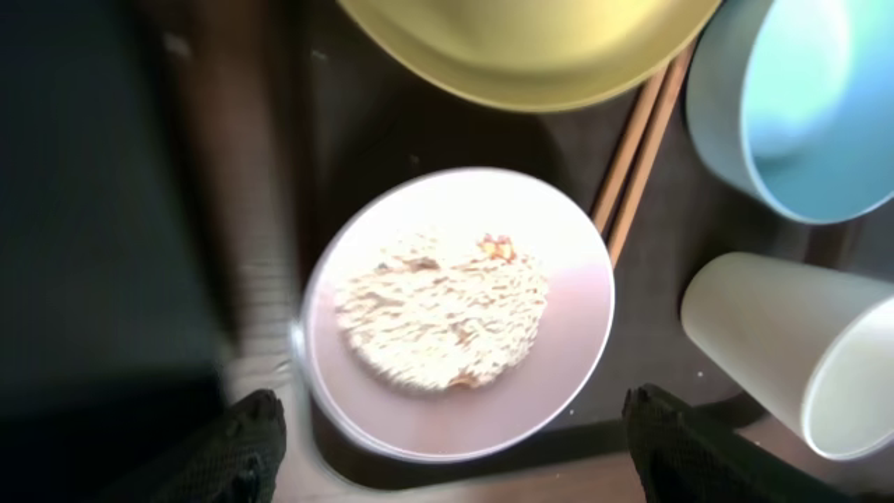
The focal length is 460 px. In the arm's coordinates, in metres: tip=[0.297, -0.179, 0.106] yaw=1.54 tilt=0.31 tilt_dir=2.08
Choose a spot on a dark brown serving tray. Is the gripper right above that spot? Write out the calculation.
Dark brown serving tray: at (393, 132)
Where the gripper would land: (382, 262)
Gap right in the picture ~ 0.007 m
Gap up in the picture ~ 0.053 m
Picture right, in the arm's axes = (cos(yaw), sin(yaw)) = (cos(1.54), sin(1.54)) = (0.031, 1.000)
Picture up, in the arm's axes = (-sin(yaw), cos(yaw)) = (-1.000, 0.031)
Move = gap right * picture right + gap up * picture up = 0.007 * (0.031, 1.000) + 0.053 * (-1.000, 0.031) = (-0.053, 0.009) m
Goal = tip + move = (0.297, -0.179) + (-0.053, 0.009) = (0.244, -0.170) m
Distance to move = sqrt((-0.053)**2 + 0.009**2) = 0.054 m
Lined up (within 0.02 m)? 0.054 >= 0.02, so no
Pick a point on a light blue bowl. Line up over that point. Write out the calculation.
Light blue bowl: at (789, 91)
Where the gripper would land: (382, 262)
Gap right in the picture ~ 0.207 m
Gap up in the picture ~ 0.073 m
Picture right, in the arm's axes = (cos(yaw), sin(yaw)) = (cos(1.54), sin(1.54)) = (0.031, 1.000)
Picture up, in the arm's axes = (-sin(yaw), cos(yaw)) = (-1.000, 0.031)
Move = gap right * picture right + gap up * picture up = 0.207 * (0.031, 1.000) + 0.073 * (-1.000, 0.031) = (-0.067, 0.209) m
Goal = tip + move = (0.297, -0.179) + (-0.067, 0.209) = (0.230, 0.030) m
Distance to move = sqrt((-0.067)**2 + 0.209**2) = 0.219 m
Already lined up (within 0.02 m)? 0.219 >= 0.02, so no
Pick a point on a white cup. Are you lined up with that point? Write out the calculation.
White cup: at (787, 320)
Where the gripper would land: (382, 262)
Gap right in the picture ~ 0.161 m
Gap up in the picture ~ -0.020 m
Picture right, in the arm's axes = (cos(yaw), sin(yaw)) = (cos(1.54), sin(1.54)) = (0.031, 1.000)
Picture up, in the arm's axes = (-sin(yaw), cos(yaw)) = (-1.000, 0.031)
Move = gap right * picture right + gap up * picture up = 0.161 * (0.031, 1.000) + (-0.020) * (-1.000, 0.031) = (0.025, 0.160) m
Goal = tip + move = (0.297, -0.179) + (0.025, 0.160) = (0.322, -0.019) m
Distance to move = sqrt(0.025**2 + 0.160**2) = 0.162 m
Lined up (within 0.02 m)? 0.162 >= 0.02, so no
